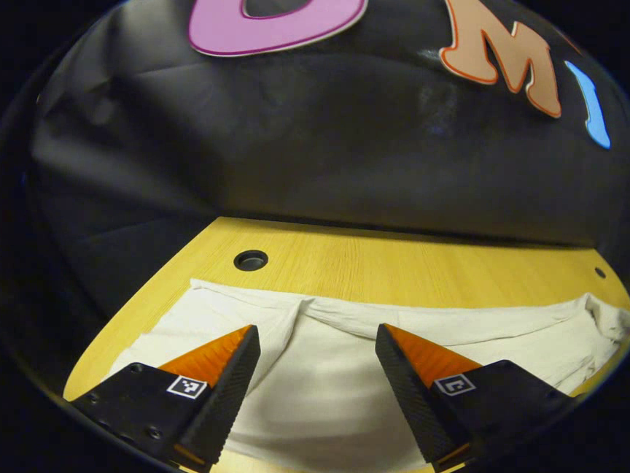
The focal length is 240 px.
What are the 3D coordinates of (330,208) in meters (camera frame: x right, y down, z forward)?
(0.027, -0.056, 0.404)

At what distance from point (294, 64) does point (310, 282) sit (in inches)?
13.77

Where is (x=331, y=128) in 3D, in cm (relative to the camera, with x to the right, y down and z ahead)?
(2.4, -17.6, 30.4)

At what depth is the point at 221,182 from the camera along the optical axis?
402 mm

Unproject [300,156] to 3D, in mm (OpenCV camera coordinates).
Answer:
(-24, -142, 345)

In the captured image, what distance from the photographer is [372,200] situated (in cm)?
37.6

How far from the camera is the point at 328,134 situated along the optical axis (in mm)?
311

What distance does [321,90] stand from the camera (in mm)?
262

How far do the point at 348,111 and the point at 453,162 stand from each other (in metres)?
0.182

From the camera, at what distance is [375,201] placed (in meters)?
0.376

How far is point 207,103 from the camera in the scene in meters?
0.290

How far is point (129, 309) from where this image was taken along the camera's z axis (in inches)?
9.28

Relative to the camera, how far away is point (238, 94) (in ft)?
0.912

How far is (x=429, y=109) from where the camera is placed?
0.252 m

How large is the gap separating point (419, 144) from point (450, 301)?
0.262 m

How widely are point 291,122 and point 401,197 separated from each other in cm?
22.1

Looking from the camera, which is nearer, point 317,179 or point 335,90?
point 335,90

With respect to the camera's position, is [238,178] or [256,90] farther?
[238,178]

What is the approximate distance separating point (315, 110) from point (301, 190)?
156mm

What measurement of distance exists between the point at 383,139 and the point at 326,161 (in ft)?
0.319
